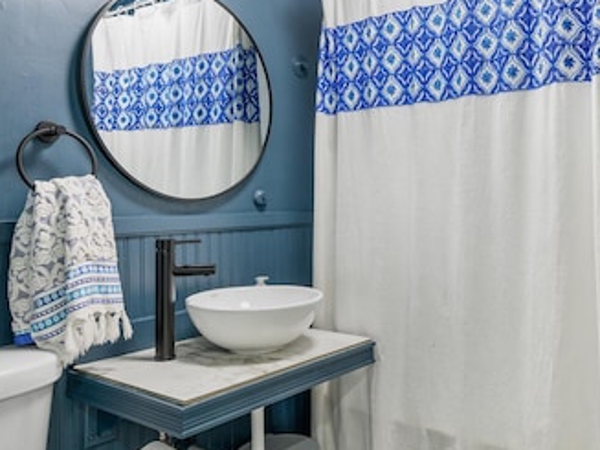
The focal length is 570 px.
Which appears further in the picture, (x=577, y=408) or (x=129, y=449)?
(x=129, y=449)

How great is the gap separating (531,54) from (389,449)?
1375 mm

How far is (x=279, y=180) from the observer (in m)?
2.31

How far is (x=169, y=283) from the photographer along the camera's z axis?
5.71ft

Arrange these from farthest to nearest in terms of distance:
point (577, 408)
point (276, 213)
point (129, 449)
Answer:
1. point (276, 213)
2. point (129, 449)
3. point (577, 408)

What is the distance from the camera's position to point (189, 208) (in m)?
2.02

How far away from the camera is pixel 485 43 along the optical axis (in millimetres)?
1667

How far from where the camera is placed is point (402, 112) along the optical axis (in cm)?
190

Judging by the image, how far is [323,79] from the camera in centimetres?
215

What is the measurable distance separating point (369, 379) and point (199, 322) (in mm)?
675

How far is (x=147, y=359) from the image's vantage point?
5.83ft

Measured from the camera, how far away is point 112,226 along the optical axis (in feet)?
5.73

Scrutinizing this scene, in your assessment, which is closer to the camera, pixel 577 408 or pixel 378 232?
pixel 577 408

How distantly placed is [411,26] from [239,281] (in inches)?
43.3

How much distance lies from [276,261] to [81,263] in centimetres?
91

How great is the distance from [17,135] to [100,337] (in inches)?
22.5

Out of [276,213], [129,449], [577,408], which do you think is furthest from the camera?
[276,213]

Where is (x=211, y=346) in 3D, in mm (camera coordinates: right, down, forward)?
(-259, 376, 1878)

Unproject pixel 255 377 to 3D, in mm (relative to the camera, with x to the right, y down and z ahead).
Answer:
(-103, 394, 1545)

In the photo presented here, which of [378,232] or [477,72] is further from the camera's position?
[378,232]

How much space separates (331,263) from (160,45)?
0.95 meters

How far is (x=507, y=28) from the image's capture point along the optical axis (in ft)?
5.29

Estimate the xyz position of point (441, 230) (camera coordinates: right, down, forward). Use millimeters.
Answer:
(466, 19, 1818)
